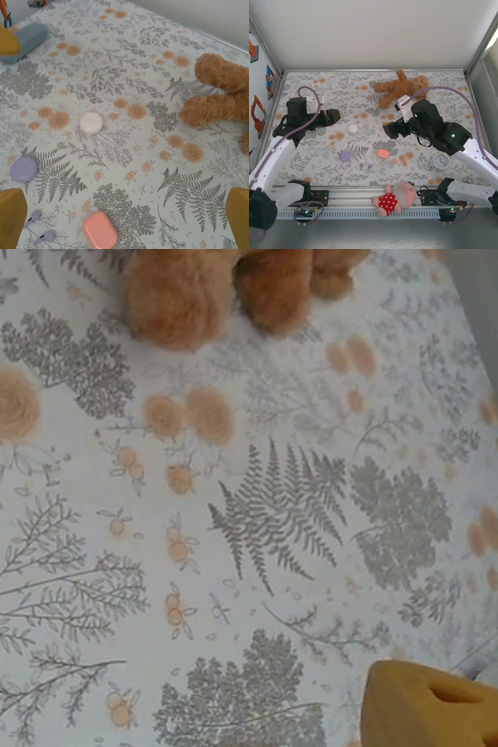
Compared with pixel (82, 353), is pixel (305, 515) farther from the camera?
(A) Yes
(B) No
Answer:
(A)
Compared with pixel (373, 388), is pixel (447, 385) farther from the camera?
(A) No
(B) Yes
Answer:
(B)
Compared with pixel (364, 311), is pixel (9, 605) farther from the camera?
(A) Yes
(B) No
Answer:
(B)
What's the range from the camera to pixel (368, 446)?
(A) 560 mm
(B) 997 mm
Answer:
(A)
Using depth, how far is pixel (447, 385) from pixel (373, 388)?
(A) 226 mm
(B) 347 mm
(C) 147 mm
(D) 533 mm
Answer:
(C)
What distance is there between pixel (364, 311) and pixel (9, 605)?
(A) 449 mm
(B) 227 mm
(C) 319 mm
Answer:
(A)
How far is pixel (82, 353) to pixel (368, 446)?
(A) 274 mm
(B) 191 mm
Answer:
(A)
